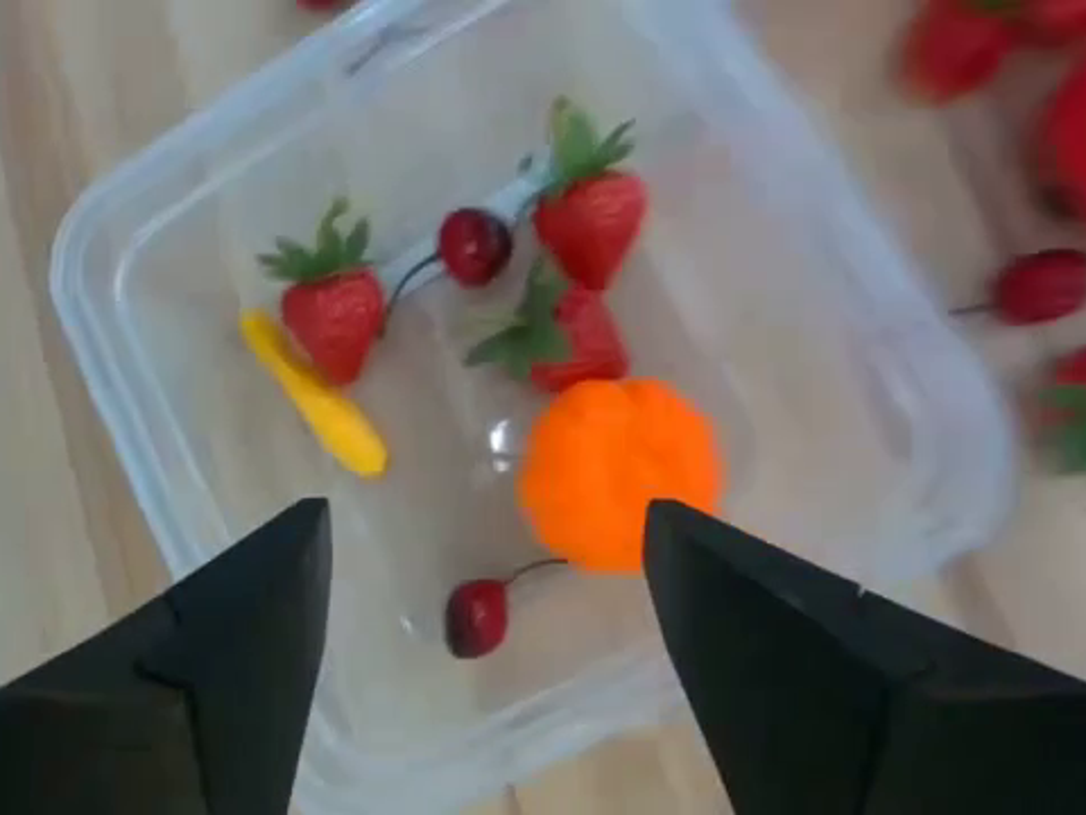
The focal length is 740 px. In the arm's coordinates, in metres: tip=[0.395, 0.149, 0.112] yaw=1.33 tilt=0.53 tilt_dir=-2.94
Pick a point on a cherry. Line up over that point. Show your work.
Cherry: at (478, 598)
Where the gripper would land: (555, 516)
Error right in the image ≈ -0.023 m
Error up in the image ≈ -0.023 m
Image right, in the arm's axes = (cos(yaw), sin(yaw)) = (cos(1.33), sin(1.33)) = (0.238, 0.971)
Image up, in the arm's axes = (-sin(yaw), cos(yaw)) = (-0.971, 0.238)
Move = error right * image right + error up * image up = -0.023 * (0.238, 0.971) + (-0.023) * (-0.971, 0.238) = (0.017, -0.028) m
Target = tip + move = (0.395, 0.149) + (0.017, -0.028) = (0.412, 0.121) m
Length of the move = sqrt(0.017^2 + (-0.028)^2) = 0.033 m
Lined up to begin with (within 0.02 m)? 0.033 >= 0.02, so no
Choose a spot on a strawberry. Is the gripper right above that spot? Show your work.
Strawberry: at (589, 213)
Where the gripper would land: (555, 516)
Error right in the image ≈ 0.009 m
Error up in the image ≈ 0.080 m
Image right, in the arm's axes = (cos(yaw), sin(yaw)) = (cos(1.33), sin(1.33)) = (0.238, 0.971)
Image up, in the arm's axes = (-sin(yaw), cos(yaw)) = (-0.971, 0.238)
Move = error right * image right + error up * image up = 0.009 * (0.238, 0.971) + 0.080 * (-0.971, 0.238) = (-0.076, 0.028) m
Target = tip + move = (0.395, 0.149) + (-0.076, 0.028) = (0.319, 0.177) m
Length of the move = sqrt((-0.076)^2 + 0.028^2) = 0.081 m
Lined up (within 0.02 m)? 0.081 >= 0.02, so no
